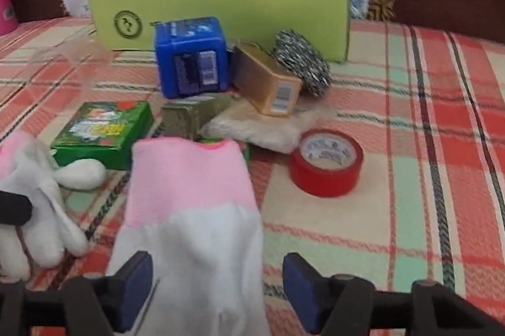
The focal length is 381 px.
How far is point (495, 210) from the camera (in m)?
0.201
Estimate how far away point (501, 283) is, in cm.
16.1
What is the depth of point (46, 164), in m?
0.242
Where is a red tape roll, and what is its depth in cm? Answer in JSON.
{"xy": [326, 163], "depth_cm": 22.6}
